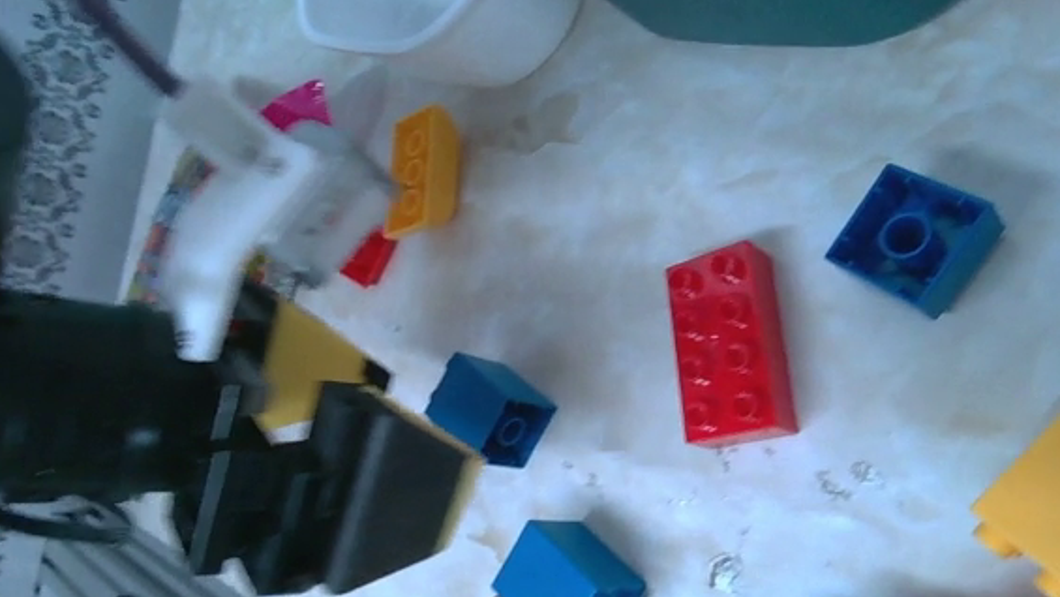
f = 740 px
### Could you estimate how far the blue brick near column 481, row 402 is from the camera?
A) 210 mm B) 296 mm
B

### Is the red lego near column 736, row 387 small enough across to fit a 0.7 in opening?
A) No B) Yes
A

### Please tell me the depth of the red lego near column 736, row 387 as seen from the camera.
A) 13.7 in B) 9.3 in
B

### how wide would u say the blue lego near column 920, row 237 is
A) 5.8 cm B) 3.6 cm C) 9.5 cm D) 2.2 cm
B

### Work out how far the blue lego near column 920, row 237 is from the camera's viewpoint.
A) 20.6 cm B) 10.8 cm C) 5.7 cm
A

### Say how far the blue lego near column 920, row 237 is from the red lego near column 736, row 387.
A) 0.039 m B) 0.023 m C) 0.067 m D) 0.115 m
C

